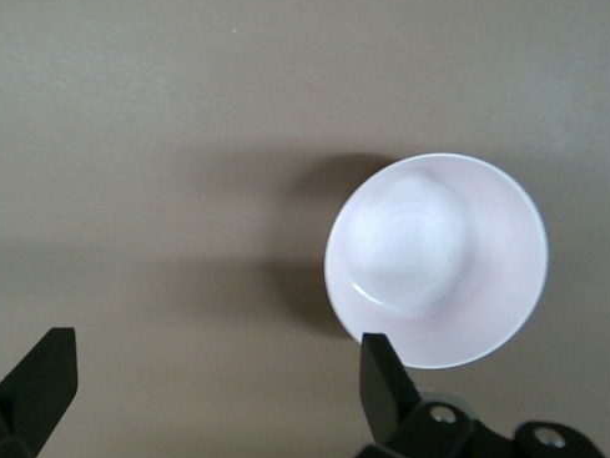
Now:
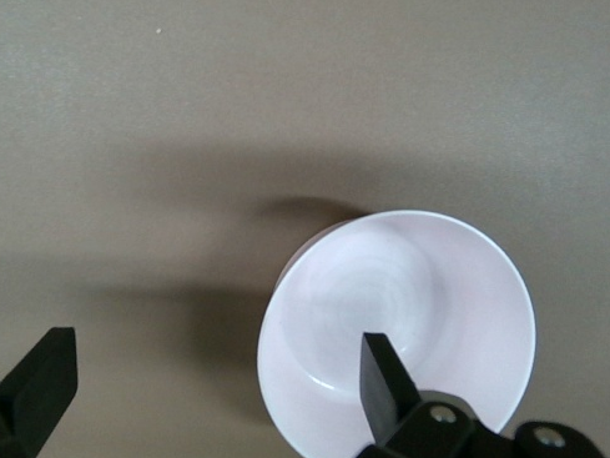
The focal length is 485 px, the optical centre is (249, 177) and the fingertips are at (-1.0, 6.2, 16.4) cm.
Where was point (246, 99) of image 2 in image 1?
[304, 78]
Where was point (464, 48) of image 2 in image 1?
[480, 24]
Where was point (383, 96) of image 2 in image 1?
[414, 68]
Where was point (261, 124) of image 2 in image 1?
[317, 97]
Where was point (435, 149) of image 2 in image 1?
[461, 108]
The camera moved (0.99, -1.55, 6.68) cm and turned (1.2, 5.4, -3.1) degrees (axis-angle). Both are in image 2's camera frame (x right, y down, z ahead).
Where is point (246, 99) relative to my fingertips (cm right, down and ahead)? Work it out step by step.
Same point in image 1: (304, 78)
Lens distortion: small
With the camera's turn undone = (304, 78) rotated by (-1.2, -5.4, 3.1) degrees = (263, 91)
Disparity in x = 263 - 246 = 17 px
Pixels from centre = 263 - 249 = 14 px
Depth = (focal length * move right - pixels from centre * move ahead) / disparity = (485 * 0.99 - 14 * 6.68) / 17 = (480.15 - 93.52) / 17 = 386.63 / 17 = 22.7 cm
Right of the camera = (x - centre x) * depth / focal length = (246 - 249) * 22.7 / 485 = -0.1 cm
Down from the camera = (y - centre y) * depth / focal length = (99 - 177) * 22.7 / 485 = -3.7 cm
Offset = (right, down, depth) - fingertips = (-0.1, -3.7, 22.7) - (-1.0, 6.2, 16.4) = (0.9, -9.9, 6.3) cm
Would closing now pinch that exact spot? no
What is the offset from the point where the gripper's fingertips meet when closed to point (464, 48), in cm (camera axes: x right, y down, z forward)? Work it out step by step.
Same point in image 1: (480, 24)
Lens distortion: small
With the camera's turn undone = (480, 24) rotated by (-1.2, -5.4, 3.1) degrees = (432, 52)
Disparity in x = 432 - 464 = -32 px
Pixels from centre = 432 - 249 = 183 px
Depth = (focal length * move right - pixels from centre * move ahead) / disparity = (485 * 0.99 - 183 * 6.68) / (-32) = (480.15 - 1222.44) / (-32) = -742.29 / (-32) = 23.2 cm
Right of the camera = (x - centre x) * depth / focal length = (464 - 249) * 23.2 / 485 = 10.3 cm
Down from the camera = (y - centre y) * depth / focal length = (48 - 177) * 23.2 / 485 = -6.2 cm
Offset = (right, down, depth) - fingertips = (10.3, -6.2, 23.2) - (-1.0, 6.2, 16.4) = (11.3, -12.4, 6.8) cm
Would closing now pinch that exact spot? no
